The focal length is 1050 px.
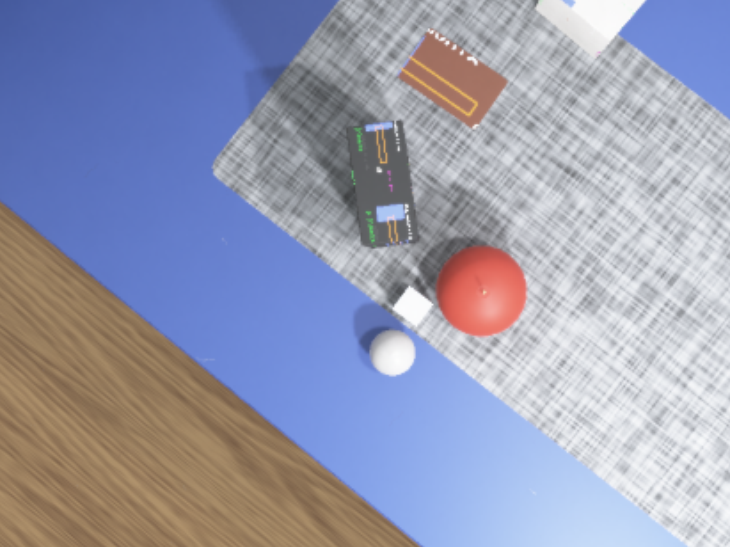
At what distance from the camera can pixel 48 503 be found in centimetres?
186.0

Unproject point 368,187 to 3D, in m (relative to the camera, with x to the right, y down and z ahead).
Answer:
(0.003, -0.064, 0.773)

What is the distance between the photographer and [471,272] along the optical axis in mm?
863

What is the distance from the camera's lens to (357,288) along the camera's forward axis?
93.8cm

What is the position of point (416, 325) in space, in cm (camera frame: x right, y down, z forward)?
(4.5, 4.5, 90.8)

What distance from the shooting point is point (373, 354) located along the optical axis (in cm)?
90.6

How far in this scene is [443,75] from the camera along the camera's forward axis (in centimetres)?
93.1

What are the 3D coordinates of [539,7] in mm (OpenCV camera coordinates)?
(154, -235, 913)

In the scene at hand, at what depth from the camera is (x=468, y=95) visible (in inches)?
36.59

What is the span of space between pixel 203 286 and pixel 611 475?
401 mm

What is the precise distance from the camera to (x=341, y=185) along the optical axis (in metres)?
0.938

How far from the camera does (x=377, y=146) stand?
30.40 inches

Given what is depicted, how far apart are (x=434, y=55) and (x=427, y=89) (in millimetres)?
31

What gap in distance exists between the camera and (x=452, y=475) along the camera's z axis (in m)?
0.935
